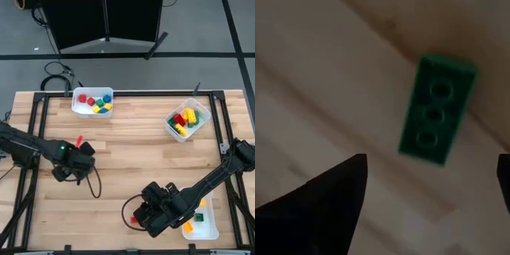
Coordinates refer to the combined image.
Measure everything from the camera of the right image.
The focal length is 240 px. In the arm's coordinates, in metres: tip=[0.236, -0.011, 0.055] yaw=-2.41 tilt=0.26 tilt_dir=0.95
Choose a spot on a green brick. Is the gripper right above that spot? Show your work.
Green brick: at (437, 117)
Where the gripper would land: (449, 132)
Error right in the image ≈ -0.008 m
Error up in the image ≈ 0.008 m
Image right, in the arm's axes = (cos(yaw), sin(yaw)) = (cos(-2.41), sin(-2.41)) = (-0.744, -0.668)
Image up, in the arm's axes = (-sin(yaw), cos(yaw)) = (0.668, -0.744)
Move = error right × image right + error up × image up = -0.008 × (-0.744, -0.668) + 0.008 × (0.668, -0.744) = (0.011, -0.001) m
New position = tip + move = (0.236, -0.011) + (0.011, -0.001) = (0.247, -0.012) m
Distance to move = √(0.011² + (-0.001)²) = 0.011 m
Lined up (within 0.02 m)? 0.011 < 0.02, so yes
